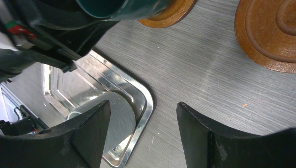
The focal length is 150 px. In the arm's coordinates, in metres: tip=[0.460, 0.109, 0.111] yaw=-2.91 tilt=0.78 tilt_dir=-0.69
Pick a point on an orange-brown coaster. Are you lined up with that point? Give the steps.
Orange-brown coaster: pixel (167, 14)
Spot straight below the gripper: (176, 82)
Error right in the picture ≈ -0.012 m
Error up in the picture ≈ 0.093 m
Picture right, in the arm's axes = (cos(yaw), sin(yaw)) = (cos(-2.91), sin(-2.91)) = (-0.973, -0.230)
Picture up, in the arm's axes = (-sin(yaw), cos(yaw)) = (0.230, -0.973)
Move = error right × picture right + error up × picture up = -0.012 × (-0.973, -0.230) + 0.093 × (0.230, -0.973) = (0.033, -0.088) m
Target = tip + move = (0.460, 0.109) + (0.033, -0.088) = (0.493, 0.021) m
Length of the move = √(0.033² + (-0.088)²) = 0.094 m
Lined up (within 0.02 m)? 0.094 ≥ 0.02, so no
